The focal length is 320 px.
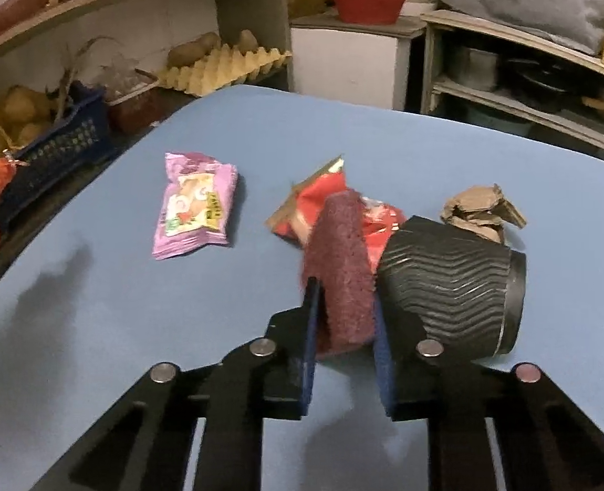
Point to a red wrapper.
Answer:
(326, 200)

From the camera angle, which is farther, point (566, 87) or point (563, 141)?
point (563, 141)

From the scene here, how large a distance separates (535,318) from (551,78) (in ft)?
2.622

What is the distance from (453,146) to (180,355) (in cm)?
29.0

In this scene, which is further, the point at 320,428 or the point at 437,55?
the point at 437,55

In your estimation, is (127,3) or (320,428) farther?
(127,3)

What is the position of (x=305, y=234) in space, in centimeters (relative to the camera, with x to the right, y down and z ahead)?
(0.2, -0.6, 18.4)

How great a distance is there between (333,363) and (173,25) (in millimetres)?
915

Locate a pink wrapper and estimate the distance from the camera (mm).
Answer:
[196, 204], 232 mm

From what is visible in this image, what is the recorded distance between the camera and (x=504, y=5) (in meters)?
0.547

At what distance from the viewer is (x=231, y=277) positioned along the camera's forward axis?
0.701 feet

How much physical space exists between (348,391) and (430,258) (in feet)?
0.264

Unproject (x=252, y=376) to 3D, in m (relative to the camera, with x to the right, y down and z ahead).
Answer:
(-0.012, 0.031, 0.071)

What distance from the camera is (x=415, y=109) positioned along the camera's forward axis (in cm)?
81.5

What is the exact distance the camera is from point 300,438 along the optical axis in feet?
0.466

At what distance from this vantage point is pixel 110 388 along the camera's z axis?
0.536ft

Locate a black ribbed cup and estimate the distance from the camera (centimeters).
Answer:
(450, 286), 13.4 centimeters

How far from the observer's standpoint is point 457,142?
282mm

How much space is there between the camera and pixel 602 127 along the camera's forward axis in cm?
55.5

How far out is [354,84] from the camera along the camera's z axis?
0.748 metres
